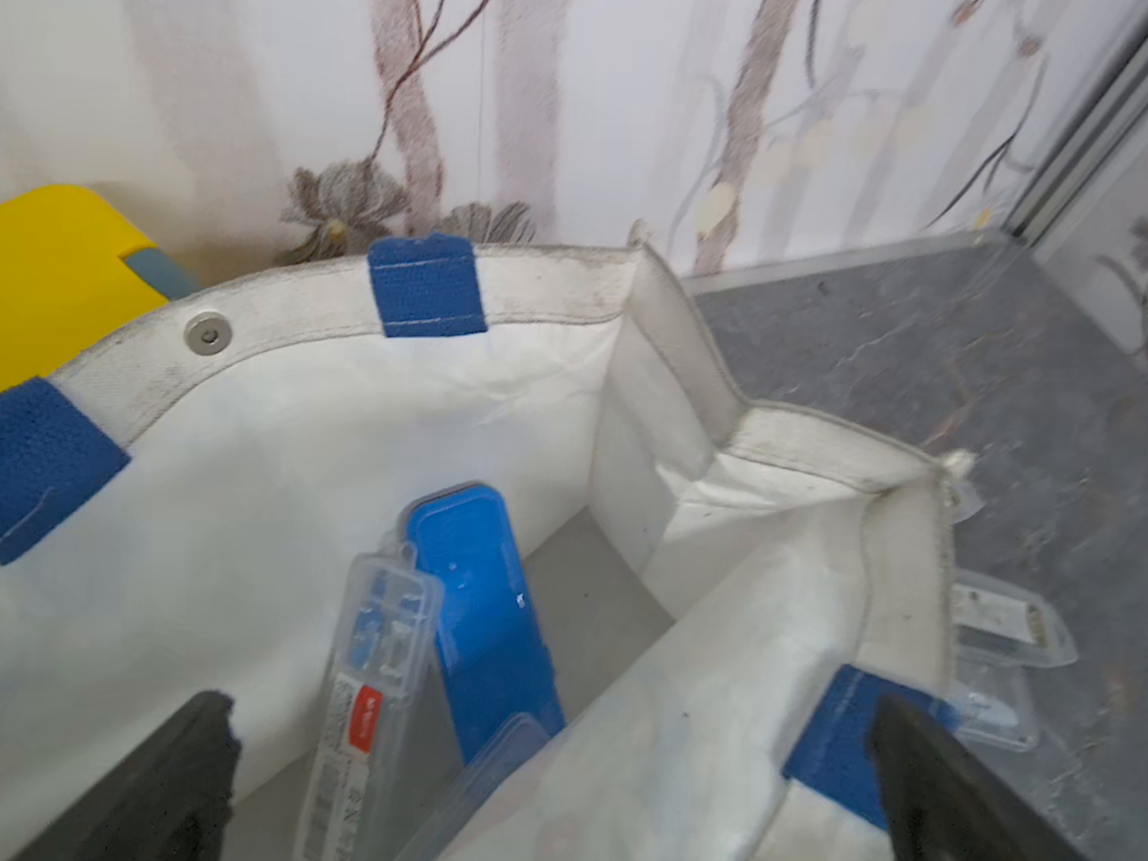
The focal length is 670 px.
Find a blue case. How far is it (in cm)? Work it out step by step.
Pixel: (499, 673)
Opposite edges: (436, 632), (533, 607)
Size in the image = sqrt((533 - 436)^2 + (632 - 607)^2) = 100 px
True size ≈ 4.6 cm
Depth = focal length * true size / size in the image = 670 * 4.6 / 100 = 30.8 cm
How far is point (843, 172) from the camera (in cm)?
58.4
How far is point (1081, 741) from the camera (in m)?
0.38
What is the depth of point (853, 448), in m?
0.21
